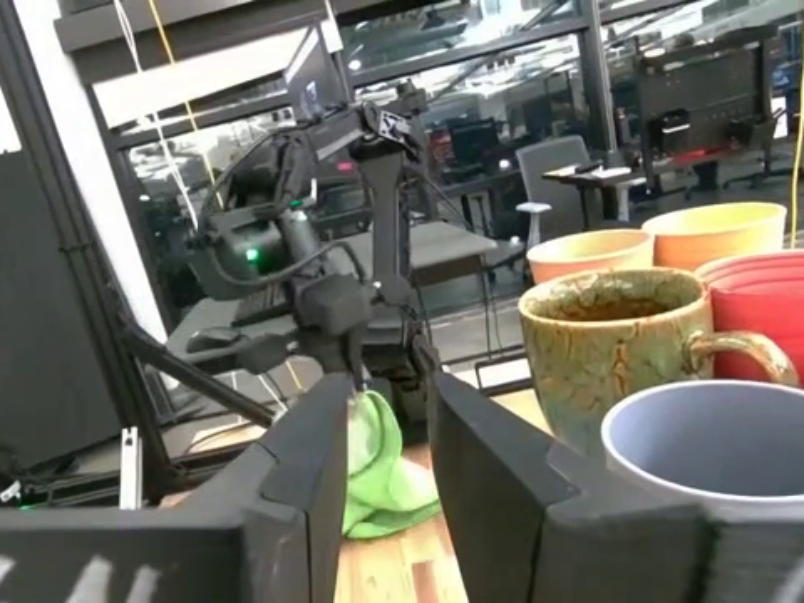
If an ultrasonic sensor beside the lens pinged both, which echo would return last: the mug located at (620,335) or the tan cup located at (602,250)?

the tan cup

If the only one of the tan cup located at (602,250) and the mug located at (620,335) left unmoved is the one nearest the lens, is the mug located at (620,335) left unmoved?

yes

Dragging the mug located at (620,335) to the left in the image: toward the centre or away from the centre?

toward the centre

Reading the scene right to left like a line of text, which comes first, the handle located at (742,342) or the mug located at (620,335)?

the handle

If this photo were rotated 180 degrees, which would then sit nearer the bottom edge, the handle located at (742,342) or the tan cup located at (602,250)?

the tan cup

